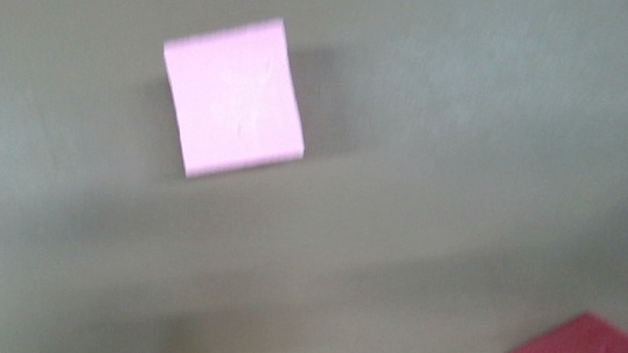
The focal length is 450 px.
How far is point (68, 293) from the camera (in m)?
0.300
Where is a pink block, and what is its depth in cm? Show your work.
Pixel: (231, 80)
Edges: (176, 108), (292, 88)
Apparent size = √((292 − 176)² + (108 − 88)²) = 118 px
Physical size ≈ 5.7 cm
Depth = focal length × physical size / apparent size = 450 × 5.7 / 118 = 21.7 cm
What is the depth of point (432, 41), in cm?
26.3
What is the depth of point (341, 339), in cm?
29.6
